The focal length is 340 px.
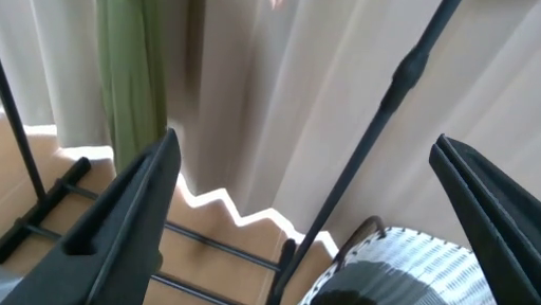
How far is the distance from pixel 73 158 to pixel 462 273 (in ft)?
3.740

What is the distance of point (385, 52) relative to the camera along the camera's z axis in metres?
0.683

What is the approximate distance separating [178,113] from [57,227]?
0.455m

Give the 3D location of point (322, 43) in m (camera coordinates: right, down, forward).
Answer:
(0.108, -0.221, 0.703)

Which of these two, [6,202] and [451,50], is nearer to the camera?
[451,50]

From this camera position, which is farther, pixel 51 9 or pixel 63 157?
pixel 63 157

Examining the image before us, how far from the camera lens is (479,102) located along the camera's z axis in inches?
28.72

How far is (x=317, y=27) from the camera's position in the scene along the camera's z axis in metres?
0.681

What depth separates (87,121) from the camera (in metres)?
1.042

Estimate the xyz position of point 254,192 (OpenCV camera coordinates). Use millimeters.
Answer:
(-51, 128, 1096)

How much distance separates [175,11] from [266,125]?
1.118 ft

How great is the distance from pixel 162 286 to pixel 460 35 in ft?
3.029

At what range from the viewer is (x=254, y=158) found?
1001 mm

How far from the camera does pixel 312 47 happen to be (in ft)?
2.342

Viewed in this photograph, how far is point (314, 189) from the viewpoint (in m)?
1.046

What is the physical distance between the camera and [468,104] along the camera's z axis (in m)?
0.739

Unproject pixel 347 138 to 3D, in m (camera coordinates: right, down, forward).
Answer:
(0.196, -0.036, 0.871)

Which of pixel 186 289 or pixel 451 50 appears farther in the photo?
pixel 186 289

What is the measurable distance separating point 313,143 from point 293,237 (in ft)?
1.315

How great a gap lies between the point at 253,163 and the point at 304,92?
0.307 metres

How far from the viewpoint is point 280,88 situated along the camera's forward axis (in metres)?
0.811
